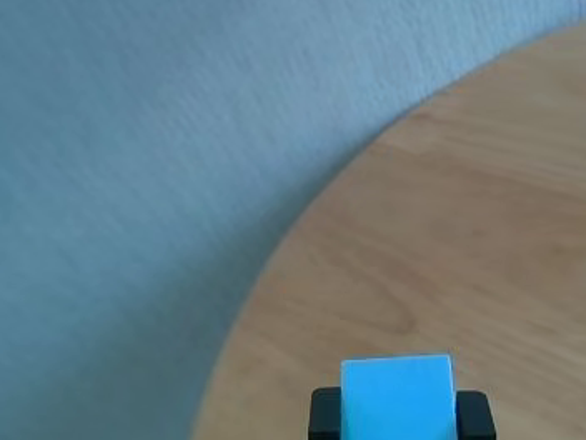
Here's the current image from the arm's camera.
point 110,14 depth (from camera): 349 millimeters
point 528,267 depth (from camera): 327 millimeters
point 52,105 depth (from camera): 368 millimeters
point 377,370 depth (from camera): 166 millimeters
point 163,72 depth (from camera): 377 millimeters
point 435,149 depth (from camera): 409 millimeters
